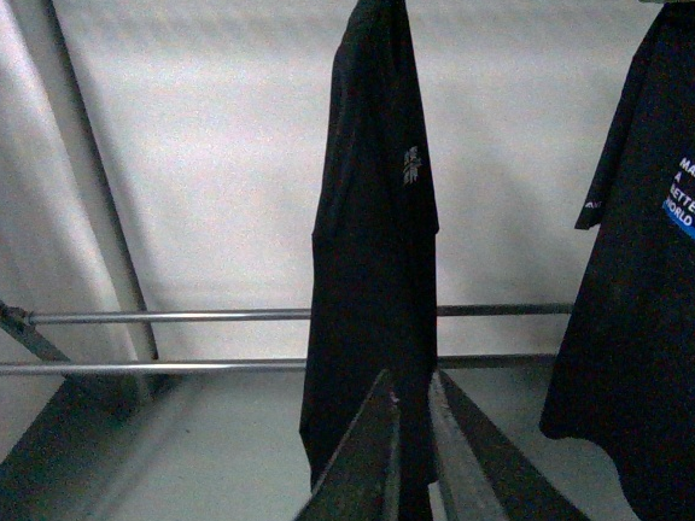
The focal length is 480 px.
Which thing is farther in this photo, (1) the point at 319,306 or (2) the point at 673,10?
(2) the point at 673,10

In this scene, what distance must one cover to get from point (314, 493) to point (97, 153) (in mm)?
1326

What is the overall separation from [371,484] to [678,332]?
2.286 ft

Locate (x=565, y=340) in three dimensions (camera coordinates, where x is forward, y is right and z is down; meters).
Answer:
(0.788, 0.365, 0.135)

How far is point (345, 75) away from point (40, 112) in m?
1.04

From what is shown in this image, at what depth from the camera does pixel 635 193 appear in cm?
63.3

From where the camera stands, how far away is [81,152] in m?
1.18

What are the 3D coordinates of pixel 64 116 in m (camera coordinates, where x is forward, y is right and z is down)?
(1.110, -0.642, -0.327)

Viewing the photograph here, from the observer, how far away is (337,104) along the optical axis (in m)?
0.32

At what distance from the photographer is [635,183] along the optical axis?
631 mm

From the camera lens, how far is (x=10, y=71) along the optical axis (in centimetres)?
103.0

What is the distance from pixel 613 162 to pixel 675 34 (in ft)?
0.54

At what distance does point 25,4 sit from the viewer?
99.4cm

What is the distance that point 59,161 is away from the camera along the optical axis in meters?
1.15

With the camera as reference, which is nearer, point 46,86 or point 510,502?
point 510,502

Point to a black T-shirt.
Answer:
(373, 220)

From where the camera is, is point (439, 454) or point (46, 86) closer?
point (439, 454)

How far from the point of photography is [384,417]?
80mm
